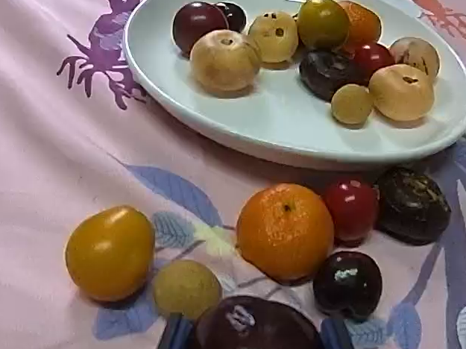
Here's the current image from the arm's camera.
Determine if the white plate located at x=276, y=119 sits right or left of the yellow-orange egg-shaped tomato located at x=110, y=247 in the picture. right
Toward which side of the frame must the yellow-orange egg-shaped tomato located at x=110, y=247 be moved to get to the bright orange mandarin located at x=284, y=224? Say left or right. right
Which is it in the photo: is the yellow-orange egg-shaped tomato located at x=110, y=247 up or down from the white plate located at x=276, y=119? down
width of the yellow-orange egg-shaped tomato located at x=110, y=247 less than 0.08 m? Write 1 for yes and 0 for no. 1
Which direction on screen, down or up, brings the bright orange mandarin located at x=284, y=224 to the white plate located at x=276, y=119? up
I'm curious, is the bright orange mandarin located at x=284, y=224 wider than 0.07 m? Write 1 for yes and 0 for no. 0
Toward the yellow-orange egg-shaped tomato located at x=110, y=247: does the white plate located at x=276, y=119 go closer to the camera or farther from the camera? closer
